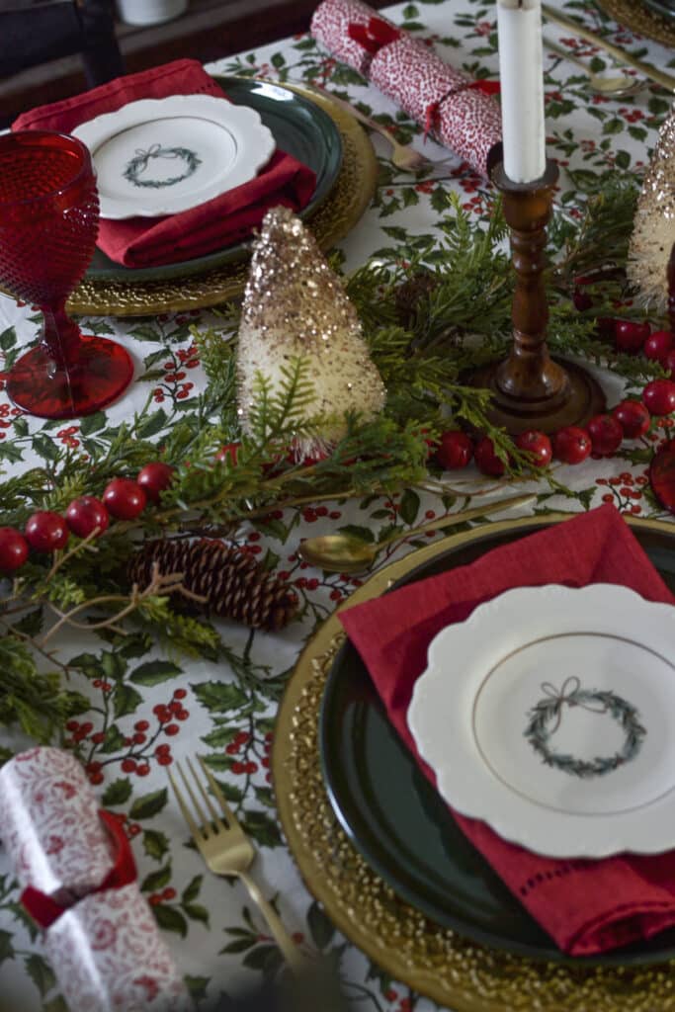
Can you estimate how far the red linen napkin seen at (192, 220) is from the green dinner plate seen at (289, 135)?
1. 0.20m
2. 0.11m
1
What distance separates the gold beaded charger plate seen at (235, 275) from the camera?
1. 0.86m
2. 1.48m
2
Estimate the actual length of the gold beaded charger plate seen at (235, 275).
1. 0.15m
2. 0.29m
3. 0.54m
2
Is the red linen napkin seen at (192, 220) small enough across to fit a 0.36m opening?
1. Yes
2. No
1
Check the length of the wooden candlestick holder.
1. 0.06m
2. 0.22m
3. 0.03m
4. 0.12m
2
